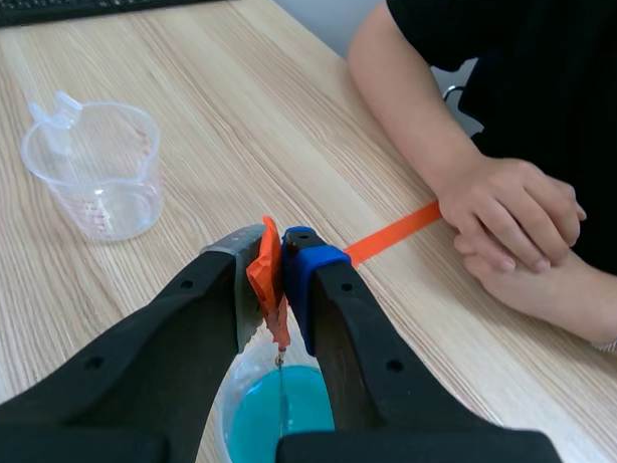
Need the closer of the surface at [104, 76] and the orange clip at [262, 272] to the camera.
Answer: The orange clip at [262, 272]
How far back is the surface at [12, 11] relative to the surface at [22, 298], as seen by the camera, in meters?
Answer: About 0.21 m
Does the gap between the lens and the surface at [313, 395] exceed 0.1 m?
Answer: Yes
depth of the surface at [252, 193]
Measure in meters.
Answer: About 0.40 m
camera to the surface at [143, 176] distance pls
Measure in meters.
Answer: About 0.29 m
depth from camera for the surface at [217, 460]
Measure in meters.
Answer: About 0.25 m
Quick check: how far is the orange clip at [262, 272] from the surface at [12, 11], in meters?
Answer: About 0.63 m
